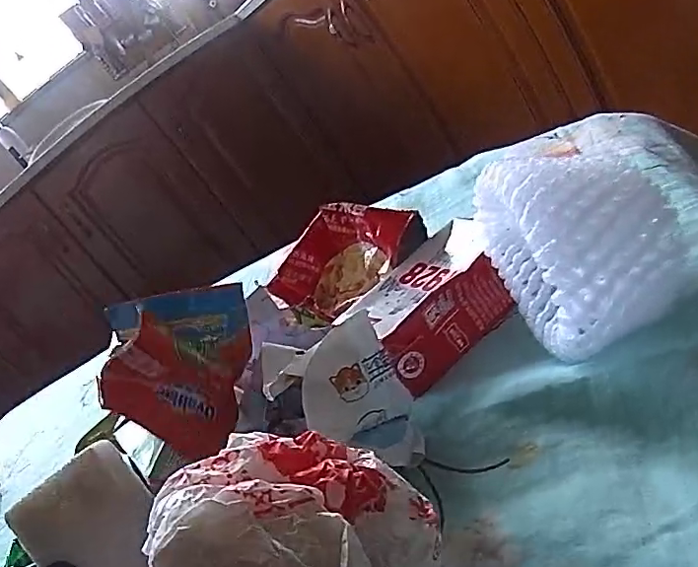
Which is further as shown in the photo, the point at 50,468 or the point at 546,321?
the point at 50,468

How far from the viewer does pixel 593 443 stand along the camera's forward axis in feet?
0.55

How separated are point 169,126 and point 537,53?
0.95m

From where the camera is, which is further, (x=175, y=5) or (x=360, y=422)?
(x=175, y=5)

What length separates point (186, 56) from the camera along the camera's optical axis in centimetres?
145.6

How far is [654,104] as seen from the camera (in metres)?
0.74

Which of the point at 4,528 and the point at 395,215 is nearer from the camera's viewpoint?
the point at 395,215

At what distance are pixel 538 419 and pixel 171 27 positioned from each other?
72.93 inches

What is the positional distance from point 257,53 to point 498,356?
147.1 cm

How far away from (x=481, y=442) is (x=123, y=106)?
57.44 inches

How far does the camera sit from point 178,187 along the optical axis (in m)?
1.50

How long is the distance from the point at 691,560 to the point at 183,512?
0.12 m

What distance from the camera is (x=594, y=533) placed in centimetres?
14.0

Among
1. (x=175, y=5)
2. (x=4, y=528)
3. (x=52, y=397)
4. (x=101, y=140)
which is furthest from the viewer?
(x=175, y=5)

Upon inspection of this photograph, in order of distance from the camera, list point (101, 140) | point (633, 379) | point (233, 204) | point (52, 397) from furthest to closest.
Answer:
point (233, 204) > point (101, 140) > point (52, 397) > point (633, 379)

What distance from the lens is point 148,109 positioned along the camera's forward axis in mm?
1444

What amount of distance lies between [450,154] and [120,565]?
3.792 ft

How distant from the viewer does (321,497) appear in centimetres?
11.4

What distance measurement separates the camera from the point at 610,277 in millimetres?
175

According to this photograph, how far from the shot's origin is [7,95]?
1.67 m

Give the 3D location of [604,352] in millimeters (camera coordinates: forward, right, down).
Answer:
(190, 86, 19)

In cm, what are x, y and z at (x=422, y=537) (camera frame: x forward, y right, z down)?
(12.3, 1.7, 5.5)

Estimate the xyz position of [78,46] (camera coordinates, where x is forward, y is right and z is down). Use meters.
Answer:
(1.738, -0.835, -0.823)
